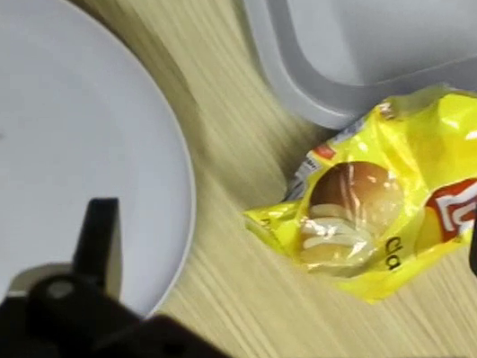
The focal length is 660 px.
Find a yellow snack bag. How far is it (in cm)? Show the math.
Pixel: (373, 215)
Opposite edges: (379, 105), (450, 249)
Apparent span = √((450 - 379)² + (249 - 105)²) = 161 px
Real span ≈ 7.5 cm
Depth = focal length · real span / apparent span = 660 · 7.5 / 161 = 30.7 cm
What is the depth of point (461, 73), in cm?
32.7
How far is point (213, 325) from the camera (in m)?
0.416
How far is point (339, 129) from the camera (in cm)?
35.3
